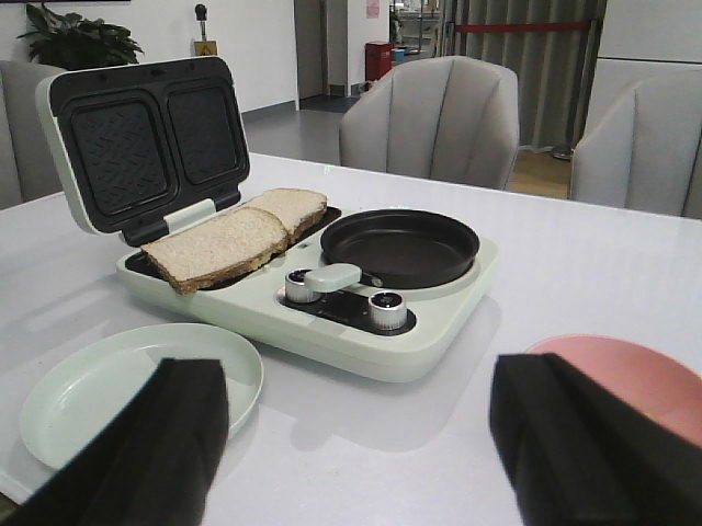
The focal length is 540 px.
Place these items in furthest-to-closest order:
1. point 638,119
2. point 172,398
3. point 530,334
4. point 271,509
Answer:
1. point 638,119
2. point 530,334
3. point 271,509
4. point 172,398

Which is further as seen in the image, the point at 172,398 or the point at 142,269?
the point at 142,269

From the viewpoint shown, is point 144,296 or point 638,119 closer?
point 144,296

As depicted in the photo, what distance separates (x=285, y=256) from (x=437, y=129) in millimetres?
986

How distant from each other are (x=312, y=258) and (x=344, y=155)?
94.4 cm

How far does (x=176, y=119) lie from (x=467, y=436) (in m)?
0.473

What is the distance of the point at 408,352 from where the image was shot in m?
0.416

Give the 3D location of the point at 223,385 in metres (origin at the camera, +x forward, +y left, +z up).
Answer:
(0.106, 0.024, -0.026)

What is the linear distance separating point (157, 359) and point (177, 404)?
0.440m

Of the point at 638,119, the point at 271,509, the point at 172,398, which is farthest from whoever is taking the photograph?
the point at 638,119

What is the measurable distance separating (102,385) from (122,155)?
24.7 centimetres

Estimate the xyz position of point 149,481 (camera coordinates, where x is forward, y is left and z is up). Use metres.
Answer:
(0.073, 0.026, -0.031)

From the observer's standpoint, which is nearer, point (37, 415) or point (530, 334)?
point (37, 415)

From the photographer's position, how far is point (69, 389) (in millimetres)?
459

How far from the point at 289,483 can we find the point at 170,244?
288mm

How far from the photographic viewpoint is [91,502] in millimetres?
67

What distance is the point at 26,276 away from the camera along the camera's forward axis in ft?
2.181

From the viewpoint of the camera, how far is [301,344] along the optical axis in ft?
1.505

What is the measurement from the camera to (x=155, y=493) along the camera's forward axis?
0.237 ft

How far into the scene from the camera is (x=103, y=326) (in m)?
0.564

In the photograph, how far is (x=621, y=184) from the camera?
119.6 centimetres

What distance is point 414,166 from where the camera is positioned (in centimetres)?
148.5

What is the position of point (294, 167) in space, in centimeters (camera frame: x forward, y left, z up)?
(108.0, 10.7, 16.7)
